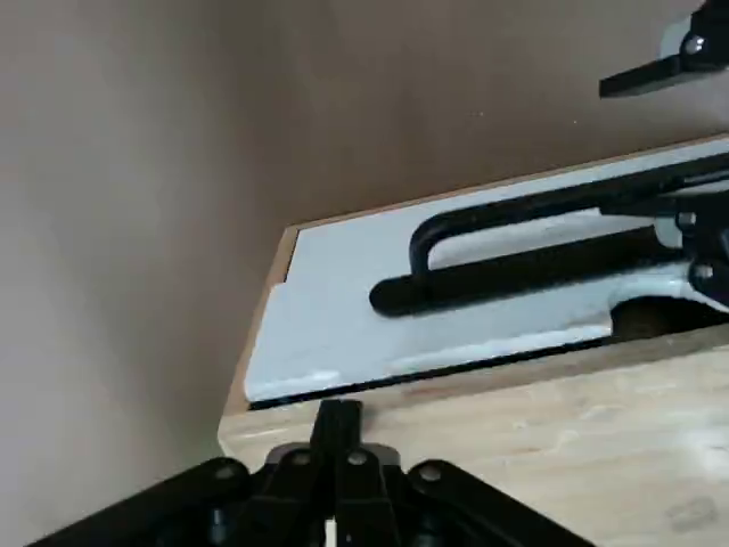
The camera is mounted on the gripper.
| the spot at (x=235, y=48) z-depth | 28 centimetres. |
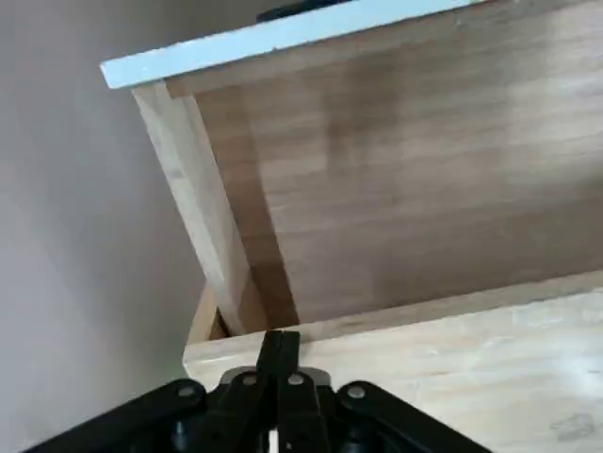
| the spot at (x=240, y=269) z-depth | 21 centimetres. |
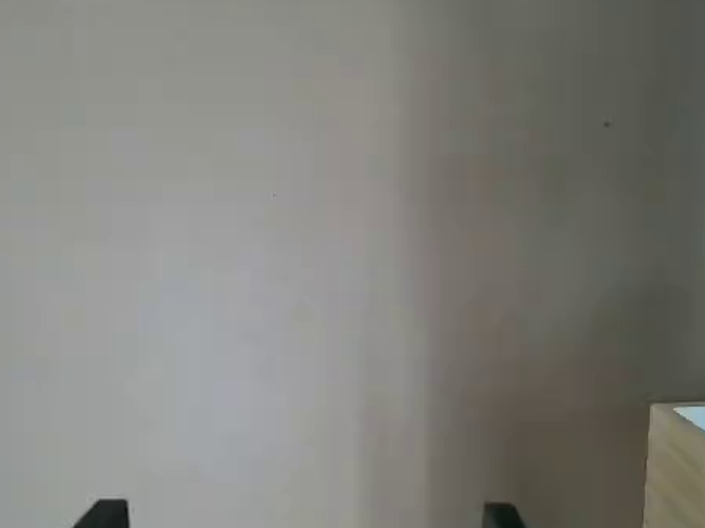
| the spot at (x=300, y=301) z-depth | 56 centimetres. |
